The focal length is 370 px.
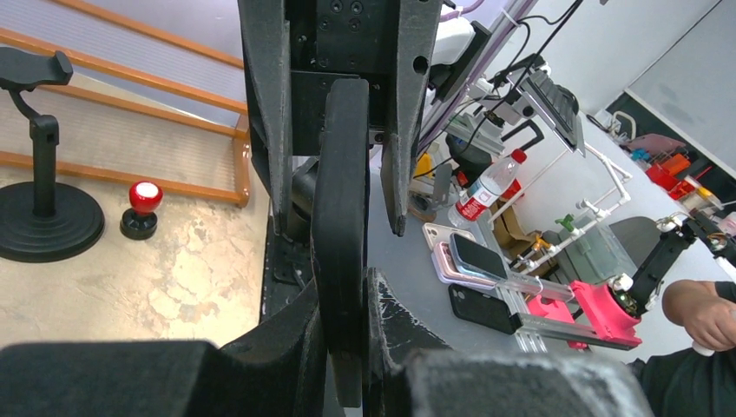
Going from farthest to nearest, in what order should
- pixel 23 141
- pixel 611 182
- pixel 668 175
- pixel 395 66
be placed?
pixel 668 175 → pixel 611 182 → pixel 23 141 → pixel 395 66

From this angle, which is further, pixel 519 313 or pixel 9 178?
pixel 519 313

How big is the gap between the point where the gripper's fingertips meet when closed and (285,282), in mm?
418

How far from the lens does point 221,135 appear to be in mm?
690

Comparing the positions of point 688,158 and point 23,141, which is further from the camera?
point 688,158

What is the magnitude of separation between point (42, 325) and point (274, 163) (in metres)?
0.378

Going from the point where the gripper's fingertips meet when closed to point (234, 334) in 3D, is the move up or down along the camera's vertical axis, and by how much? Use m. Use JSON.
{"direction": "down", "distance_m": 0.127}

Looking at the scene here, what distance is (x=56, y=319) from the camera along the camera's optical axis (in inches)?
14.75

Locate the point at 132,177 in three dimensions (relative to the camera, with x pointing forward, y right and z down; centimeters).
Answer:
(51.7, -33.7, -4.8)

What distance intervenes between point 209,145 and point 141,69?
0.559 feet

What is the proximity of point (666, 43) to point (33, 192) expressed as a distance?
3.471 meters

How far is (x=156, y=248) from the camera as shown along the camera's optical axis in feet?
1.582

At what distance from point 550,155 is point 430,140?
180.6cm

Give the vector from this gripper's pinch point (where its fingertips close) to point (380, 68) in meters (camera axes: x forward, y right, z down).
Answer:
(0.044, 0.011, -0.099)

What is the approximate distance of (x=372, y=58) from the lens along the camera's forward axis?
0.632ft

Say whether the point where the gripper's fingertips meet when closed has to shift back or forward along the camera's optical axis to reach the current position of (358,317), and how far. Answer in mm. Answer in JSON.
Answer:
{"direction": "back", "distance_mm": 50}

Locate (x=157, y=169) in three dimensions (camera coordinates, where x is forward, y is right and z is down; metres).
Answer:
(0.563, -0.329, -0.064)

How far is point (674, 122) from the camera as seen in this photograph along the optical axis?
244.5 centimetres

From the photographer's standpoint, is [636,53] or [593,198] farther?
[636,53]

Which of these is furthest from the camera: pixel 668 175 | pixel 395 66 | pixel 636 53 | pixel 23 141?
pixel 636 53

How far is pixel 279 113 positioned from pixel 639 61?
3333mm

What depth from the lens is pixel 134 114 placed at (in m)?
0.610

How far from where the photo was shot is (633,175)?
87.84 inches

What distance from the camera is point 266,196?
2.140 ft

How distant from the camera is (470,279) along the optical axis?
0.730 m

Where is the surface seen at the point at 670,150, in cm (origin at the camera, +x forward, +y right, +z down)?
(238.7, 192.2, -39.7)

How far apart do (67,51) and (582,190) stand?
2382 millimetres
